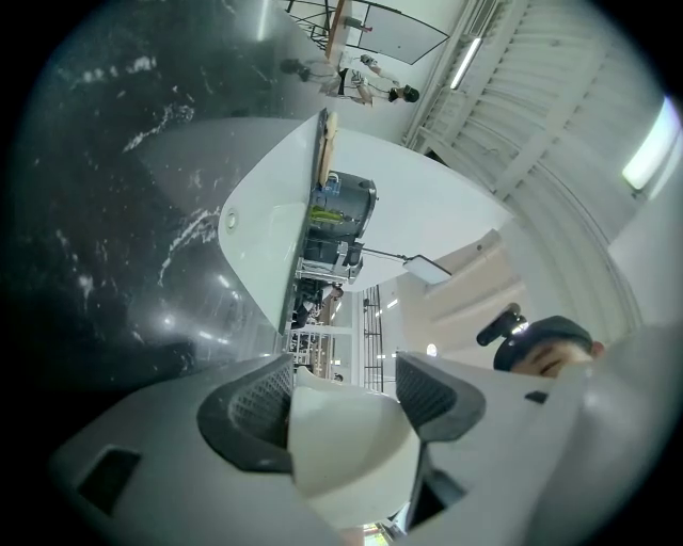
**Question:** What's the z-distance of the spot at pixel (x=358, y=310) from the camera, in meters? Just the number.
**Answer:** 6.159

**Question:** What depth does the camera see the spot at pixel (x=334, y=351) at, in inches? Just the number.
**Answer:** 221.7

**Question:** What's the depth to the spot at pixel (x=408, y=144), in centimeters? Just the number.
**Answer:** 340.4

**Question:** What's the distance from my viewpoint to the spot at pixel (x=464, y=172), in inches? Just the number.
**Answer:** 71.3

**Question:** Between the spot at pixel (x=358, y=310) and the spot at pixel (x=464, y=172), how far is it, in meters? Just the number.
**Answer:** 5.403

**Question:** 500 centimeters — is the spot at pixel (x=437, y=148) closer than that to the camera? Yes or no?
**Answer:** yes

